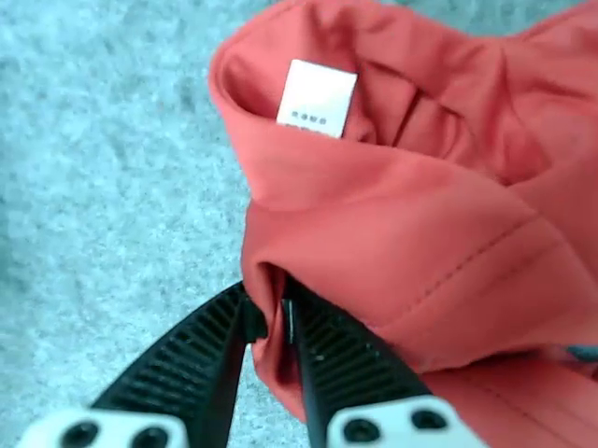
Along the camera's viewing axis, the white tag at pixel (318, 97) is 0.105 m out.
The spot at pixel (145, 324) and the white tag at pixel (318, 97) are 0.101 m apart.
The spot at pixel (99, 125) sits 0.129 m from the camera.
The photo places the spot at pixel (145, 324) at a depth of 0.152 m.
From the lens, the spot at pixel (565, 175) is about 0.100 m away.
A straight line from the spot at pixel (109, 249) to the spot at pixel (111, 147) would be 0.035 m long.
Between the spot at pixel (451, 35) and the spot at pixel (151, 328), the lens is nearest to the spot at pixel (451, 35).
